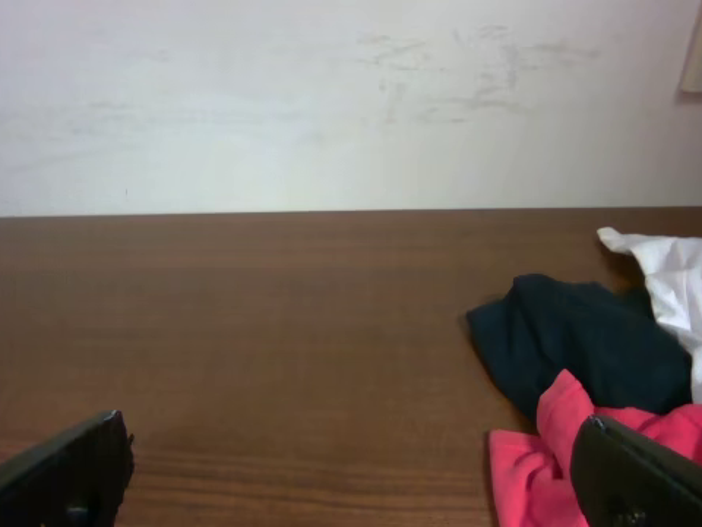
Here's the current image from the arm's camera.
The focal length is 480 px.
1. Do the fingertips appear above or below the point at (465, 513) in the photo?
above
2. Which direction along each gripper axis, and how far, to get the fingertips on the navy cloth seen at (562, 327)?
right by 15.8 cm, down by 12.2 cm, forward by 23.4 cm
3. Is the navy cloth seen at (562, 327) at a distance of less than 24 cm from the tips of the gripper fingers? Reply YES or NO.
NO
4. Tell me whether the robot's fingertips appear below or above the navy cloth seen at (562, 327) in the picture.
below
